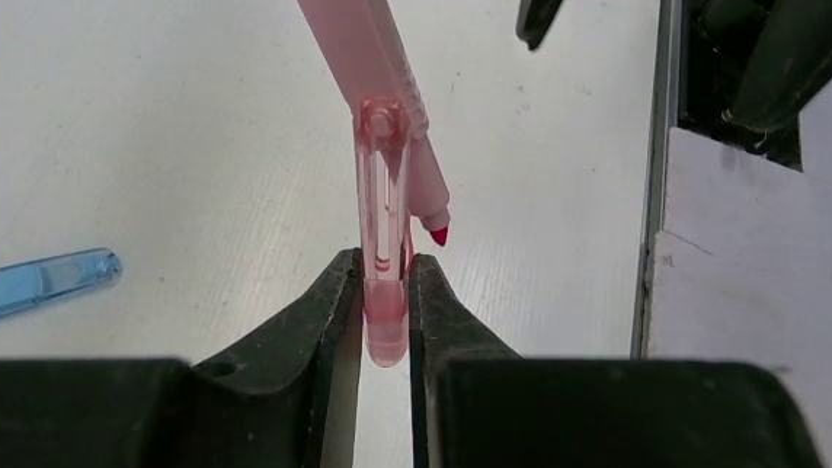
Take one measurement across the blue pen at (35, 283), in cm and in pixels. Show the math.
Physical size ≈ 2.3 cm
Edge pixels: (30, 262), (40, 303)
Apparent size = √((40 − 30)² + (303 − 262)²) = 42 px
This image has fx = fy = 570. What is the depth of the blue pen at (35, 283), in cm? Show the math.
Distance = focal length × physical size ÷ apparent size = 570 × 2.3 ÷ 42 = 31.2 cm
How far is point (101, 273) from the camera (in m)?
0.320
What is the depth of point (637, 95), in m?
0.451
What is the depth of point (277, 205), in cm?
36.2
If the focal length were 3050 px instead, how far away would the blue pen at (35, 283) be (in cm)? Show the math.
Distance = focal length × physical size ÷ apparent size = 3050 × 2.3 ÷ 42 = 167.0 cm
